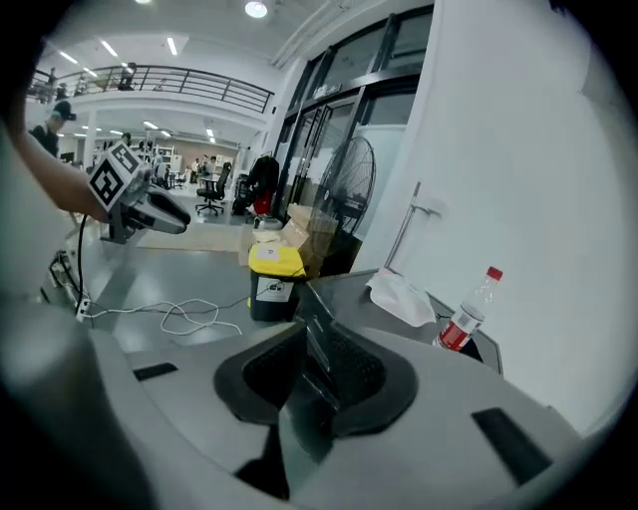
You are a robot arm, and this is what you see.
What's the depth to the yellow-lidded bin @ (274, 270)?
It's about 96.8 cm away.
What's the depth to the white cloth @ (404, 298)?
It's about 35.5 cm away.
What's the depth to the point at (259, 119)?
It's about 375.4 cm away.
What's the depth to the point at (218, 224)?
It's about 261.1 cm away.
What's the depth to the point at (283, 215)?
It's about 301.6 cm away.
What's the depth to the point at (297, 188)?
It's about 250.2 cm away.
